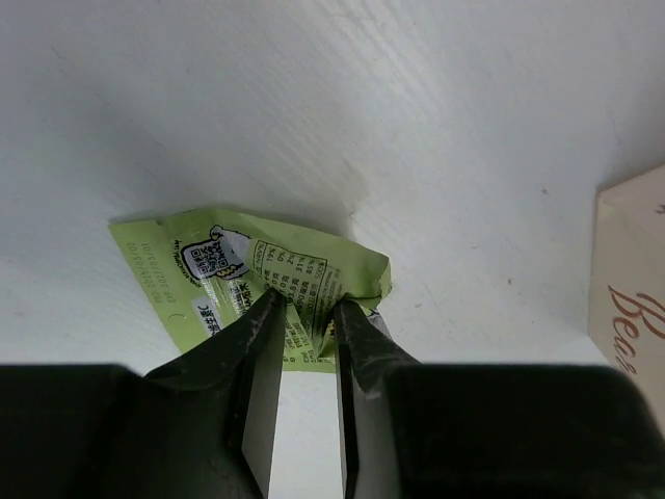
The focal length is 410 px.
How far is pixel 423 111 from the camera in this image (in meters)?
0.12

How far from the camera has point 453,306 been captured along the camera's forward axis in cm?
18.9

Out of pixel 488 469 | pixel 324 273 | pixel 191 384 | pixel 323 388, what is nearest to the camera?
pixel 488 469

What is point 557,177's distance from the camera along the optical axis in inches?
5.90

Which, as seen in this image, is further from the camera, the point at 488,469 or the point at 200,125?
the point at 200,125

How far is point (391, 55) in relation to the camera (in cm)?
11.2

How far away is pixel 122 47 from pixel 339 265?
0.281 ft

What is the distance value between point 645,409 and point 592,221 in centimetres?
16.3

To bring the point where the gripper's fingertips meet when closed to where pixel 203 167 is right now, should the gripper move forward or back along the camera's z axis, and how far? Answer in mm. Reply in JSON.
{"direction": "back", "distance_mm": 25}

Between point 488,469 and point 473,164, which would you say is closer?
point 488,469

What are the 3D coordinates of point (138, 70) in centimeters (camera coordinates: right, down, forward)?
(-4.8, -4.7, 10.4)

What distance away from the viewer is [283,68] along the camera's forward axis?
4.32 inches

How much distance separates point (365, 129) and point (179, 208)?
0.211 ft

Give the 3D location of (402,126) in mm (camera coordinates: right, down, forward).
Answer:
(24, -40, 127)

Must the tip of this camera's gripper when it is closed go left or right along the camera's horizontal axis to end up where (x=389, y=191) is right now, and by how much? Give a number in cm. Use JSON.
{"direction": "right", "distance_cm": 2.8}

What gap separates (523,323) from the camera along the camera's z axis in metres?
0.21

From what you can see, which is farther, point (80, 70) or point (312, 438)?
point (312, 438)

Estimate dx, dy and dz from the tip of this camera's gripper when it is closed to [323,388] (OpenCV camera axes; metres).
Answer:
(0.005, 0.054, 0.065)

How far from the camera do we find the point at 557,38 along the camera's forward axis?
0.384 ft

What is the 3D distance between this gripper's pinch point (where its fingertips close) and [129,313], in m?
0.07

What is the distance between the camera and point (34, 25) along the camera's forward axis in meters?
0.09

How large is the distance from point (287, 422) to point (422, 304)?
0.11 metres

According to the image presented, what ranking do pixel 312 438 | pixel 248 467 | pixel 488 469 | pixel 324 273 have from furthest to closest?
1. pixel 312 438
2. pixel 324 273
3. pixel 248 467
4. pixel 488 469

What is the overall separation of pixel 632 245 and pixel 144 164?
17.4cm

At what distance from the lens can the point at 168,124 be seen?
0.11 m

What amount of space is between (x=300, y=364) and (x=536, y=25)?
0.14 meters

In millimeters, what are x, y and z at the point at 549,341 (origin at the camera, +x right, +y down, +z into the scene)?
(124, 49, 224)
